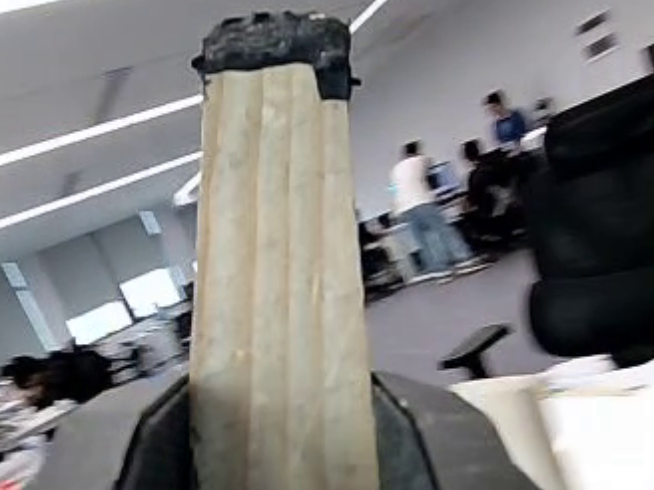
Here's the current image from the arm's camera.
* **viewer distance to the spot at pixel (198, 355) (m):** 0.09
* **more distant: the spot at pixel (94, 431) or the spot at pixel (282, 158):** spot at pixel (282, 158)
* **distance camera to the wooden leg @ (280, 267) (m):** 0.10
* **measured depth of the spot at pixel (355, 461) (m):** 0.08
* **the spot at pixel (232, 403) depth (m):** 0.08
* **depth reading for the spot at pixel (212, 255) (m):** 0.10
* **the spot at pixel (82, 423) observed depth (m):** 0.07
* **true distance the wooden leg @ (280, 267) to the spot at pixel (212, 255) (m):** 0.01
